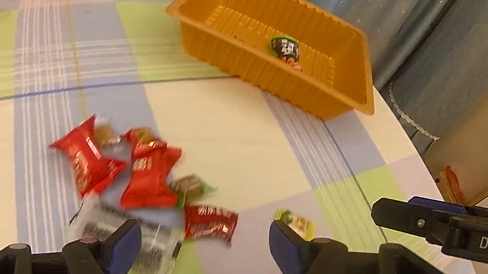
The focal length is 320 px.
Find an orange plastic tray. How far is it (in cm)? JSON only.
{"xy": [230, 14], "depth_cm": 49.6}
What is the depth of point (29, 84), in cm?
31.4
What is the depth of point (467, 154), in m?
1.26
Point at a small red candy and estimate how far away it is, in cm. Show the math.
Position in the image: (96, 171)
Opposite edges: (70, 130), (108, 186)
Apparent span = √((108 - 70)² + (186 - 130)²) = 68 px
Actual span ≈ 5.8 cm
Depth = focal length · actual span / apparent span = 320 · 5.8 / 68 = 27.3 cm
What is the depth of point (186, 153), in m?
0.32
